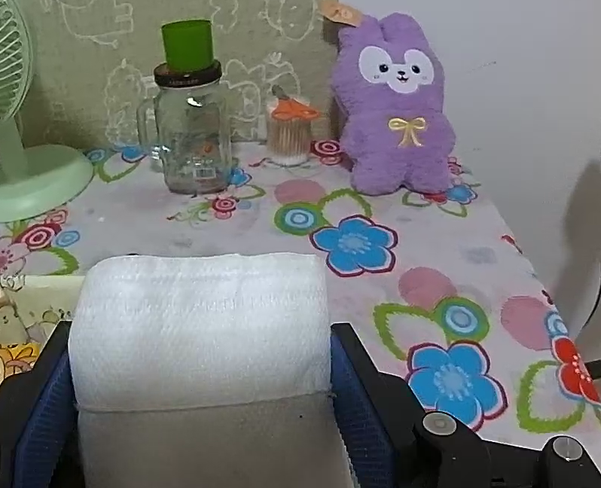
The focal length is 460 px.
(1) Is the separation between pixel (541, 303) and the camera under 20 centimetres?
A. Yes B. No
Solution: B.
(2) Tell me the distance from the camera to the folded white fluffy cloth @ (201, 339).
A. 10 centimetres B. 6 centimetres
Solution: A.
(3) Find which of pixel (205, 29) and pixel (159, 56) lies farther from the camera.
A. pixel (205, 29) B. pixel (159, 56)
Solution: B.
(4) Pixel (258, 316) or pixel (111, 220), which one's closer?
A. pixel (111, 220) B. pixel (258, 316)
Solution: B.
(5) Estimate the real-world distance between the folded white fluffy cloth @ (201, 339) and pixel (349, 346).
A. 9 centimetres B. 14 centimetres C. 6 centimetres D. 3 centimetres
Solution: D.
